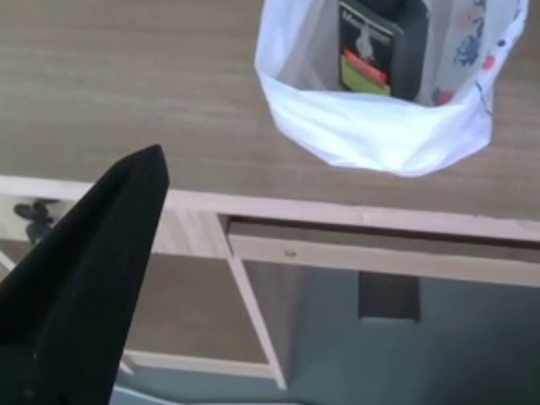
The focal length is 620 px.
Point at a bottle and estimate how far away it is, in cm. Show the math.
Pixel: (383, 12)
Edge pixels: (341, 17), (427, 22)
Size in pixels = √((427 - 341)² + (22 - 17)²) = 86 px
Physical size ≈ 6.0 cm
Depth = focal length · physical size / size in pixels = 620 · 6.0 / 86 = 43.3 cm
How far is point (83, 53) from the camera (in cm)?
52.2
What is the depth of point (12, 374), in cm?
7.8
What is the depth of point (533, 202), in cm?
44.1
